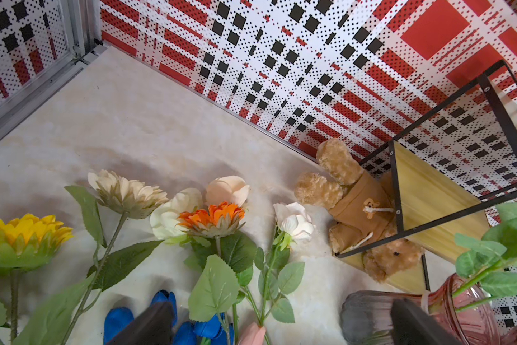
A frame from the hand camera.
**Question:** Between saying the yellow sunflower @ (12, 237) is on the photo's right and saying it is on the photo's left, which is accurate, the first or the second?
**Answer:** the second

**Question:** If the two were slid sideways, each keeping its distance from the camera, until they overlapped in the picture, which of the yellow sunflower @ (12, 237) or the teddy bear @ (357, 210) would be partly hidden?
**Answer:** the teddy bear

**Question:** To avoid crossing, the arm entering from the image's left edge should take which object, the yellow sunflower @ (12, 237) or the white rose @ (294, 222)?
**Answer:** the yellow sunflower

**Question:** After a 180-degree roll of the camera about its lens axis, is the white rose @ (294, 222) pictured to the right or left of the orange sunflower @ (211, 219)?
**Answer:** left

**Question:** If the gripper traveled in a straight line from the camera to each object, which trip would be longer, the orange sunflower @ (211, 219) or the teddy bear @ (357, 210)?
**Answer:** the teddy bear

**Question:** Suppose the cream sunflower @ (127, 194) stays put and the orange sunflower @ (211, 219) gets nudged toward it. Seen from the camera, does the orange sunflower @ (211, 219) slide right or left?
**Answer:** left

